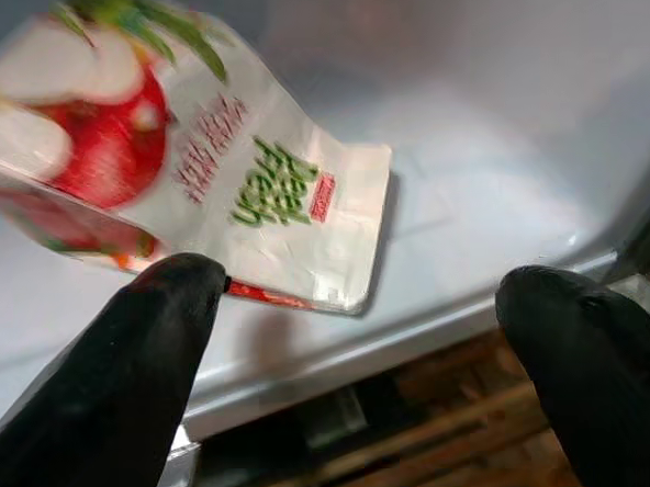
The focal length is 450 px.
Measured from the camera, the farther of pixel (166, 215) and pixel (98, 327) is pixel (166, 215).
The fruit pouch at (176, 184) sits 5.3 in from the camera.
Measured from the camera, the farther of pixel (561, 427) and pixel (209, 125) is pixel (209, 125).
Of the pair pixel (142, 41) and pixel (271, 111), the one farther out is pixel (271, 111).
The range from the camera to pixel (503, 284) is 4.1 in.
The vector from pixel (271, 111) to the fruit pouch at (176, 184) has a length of 2.2 in.
